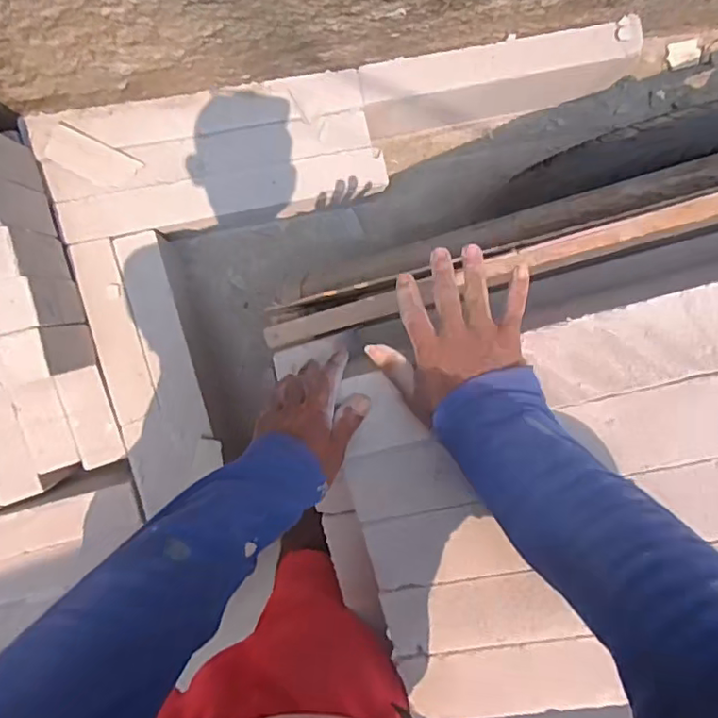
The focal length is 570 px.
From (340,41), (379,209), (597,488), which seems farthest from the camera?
(379,209)

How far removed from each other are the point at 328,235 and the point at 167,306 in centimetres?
40.1

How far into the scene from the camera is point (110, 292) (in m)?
1.008

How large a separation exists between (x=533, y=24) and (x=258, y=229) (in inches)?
25.82

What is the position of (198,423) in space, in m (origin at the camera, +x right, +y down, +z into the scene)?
(-0.286, 0.113, 1.046)

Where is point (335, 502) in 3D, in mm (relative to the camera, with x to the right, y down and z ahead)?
(-27, 167, 678)

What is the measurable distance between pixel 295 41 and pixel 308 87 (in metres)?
0.122

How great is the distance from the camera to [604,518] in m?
0.381

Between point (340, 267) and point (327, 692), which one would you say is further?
point (340, 267)

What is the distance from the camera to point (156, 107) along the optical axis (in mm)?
993

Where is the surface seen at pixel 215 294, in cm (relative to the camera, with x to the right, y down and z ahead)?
(-30.1, -13.7, 121.6)

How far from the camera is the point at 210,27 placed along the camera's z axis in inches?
30.19

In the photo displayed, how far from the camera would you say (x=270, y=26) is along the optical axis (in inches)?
31.81

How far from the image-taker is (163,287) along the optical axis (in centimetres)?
102.3

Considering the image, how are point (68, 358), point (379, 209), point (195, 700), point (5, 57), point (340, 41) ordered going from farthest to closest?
point (379, 209) → point (68, 358) → point (340, 41) → point (5, 57) → point (195, 700)

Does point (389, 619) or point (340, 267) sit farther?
point (340, 267)

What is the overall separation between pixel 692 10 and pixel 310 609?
1304 mm

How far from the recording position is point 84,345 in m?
1.007

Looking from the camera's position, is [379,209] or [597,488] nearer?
[597,488]

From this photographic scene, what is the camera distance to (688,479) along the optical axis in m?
0.491

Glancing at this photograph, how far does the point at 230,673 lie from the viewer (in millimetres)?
621

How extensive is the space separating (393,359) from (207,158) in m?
0.687

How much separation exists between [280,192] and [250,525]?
0.737 metres
